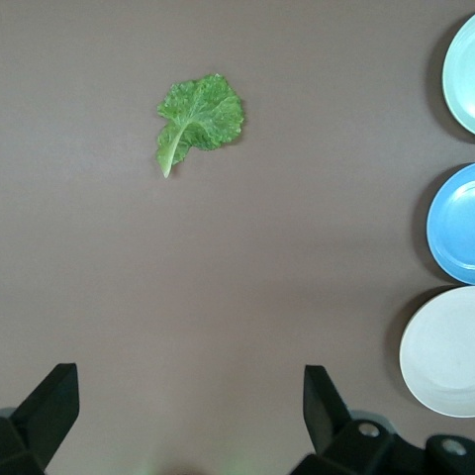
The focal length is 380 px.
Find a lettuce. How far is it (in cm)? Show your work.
Position in the image: (202, 109)
Edge pixels: (158, 137), (236, 93)
Apparent span = sqrt((236 - 158)^2 + (137 - 93)^2) = 90 px
True span ≈ 13.9 cm
Depth = focal length * true span / apparent span = 380 * 13.9 / 90 = 58.7 cm
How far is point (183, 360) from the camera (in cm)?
66.6
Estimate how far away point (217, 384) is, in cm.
67.1
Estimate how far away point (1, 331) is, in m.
0.664
